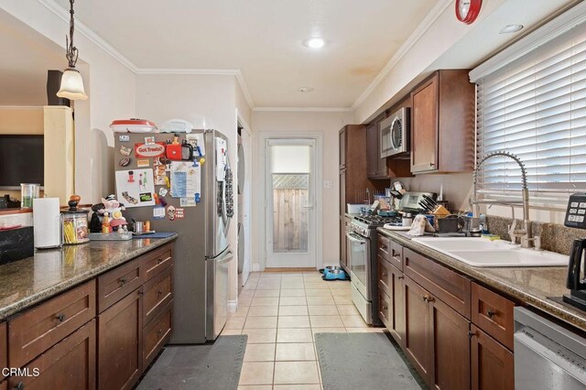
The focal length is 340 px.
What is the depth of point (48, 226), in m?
2.023
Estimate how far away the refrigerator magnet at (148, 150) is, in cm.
264.3
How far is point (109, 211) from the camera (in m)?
2.506
